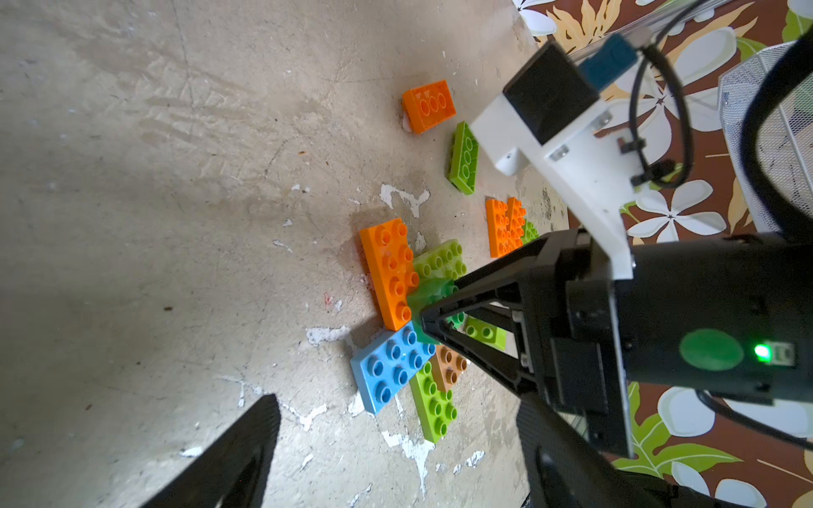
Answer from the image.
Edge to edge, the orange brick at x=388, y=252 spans 3 centimetres.
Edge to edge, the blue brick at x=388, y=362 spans 5 centimetres.
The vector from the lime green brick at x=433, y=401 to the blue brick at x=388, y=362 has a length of 6 centimetres.
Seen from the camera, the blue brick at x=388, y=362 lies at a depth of 18 centimetres.
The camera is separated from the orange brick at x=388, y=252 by 19 centimetres.
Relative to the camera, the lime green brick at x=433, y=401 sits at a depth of 21 centimetres.
